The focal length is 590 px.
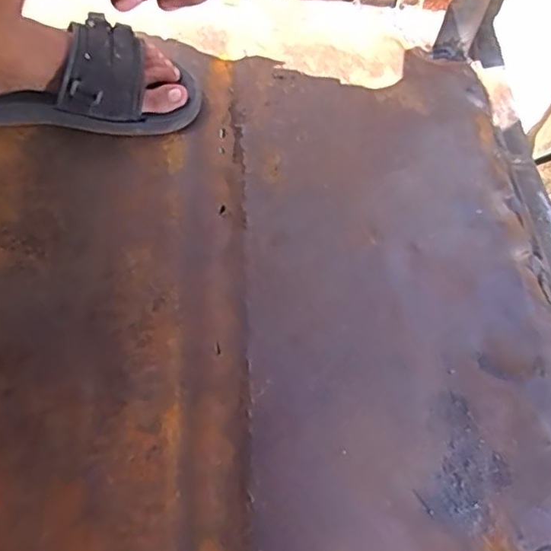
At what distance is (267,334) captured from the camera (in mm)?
512

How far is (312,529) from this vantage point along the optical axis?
0.429 m

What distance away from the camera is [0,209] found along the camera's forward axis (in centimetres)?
54.7

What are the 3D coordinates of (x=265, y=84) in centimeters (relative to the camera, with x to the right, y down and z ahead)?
(-1.2, -22.4, 68.1)

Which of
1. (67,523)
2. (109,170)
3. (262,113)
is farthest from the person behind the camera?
(262,113)

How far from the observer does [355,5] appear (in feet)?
2.534

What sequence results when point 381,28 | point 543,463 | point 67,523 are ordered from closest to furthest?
point 67,523, point 543,463, point 381,28

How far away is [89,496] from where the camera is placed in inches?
17.08

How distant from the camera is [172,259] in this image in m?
0.540

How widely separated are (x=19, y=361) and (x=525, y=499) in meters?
0.414

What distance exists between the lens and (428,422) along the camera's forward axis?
0.486 metres

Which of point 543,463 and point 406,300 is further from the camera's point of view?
point 406,300

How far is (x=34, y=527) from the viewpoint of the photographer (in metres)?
0.422

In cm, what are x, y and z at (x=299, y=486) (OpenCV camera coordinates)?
(1.8, 15.8, 44.4)

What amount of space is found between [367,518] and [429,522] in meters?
0.048

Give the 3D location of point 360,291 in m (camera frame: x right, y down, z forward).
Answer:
(0.078, 0.015, 0.540)

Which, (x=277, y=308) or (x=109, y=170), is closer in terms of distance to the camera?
(x=277, y=308)

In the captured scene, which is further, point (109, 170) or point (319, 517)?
point (109, 170)

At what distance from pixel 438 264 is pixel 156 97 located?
334mm

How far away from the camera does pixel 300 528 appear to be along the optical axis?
1.407ft

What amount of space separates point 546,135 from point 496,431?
2.255ft

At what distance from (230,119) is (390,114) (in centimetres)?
18.4

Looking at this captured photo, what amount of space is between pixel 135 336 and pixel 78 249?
0.105m
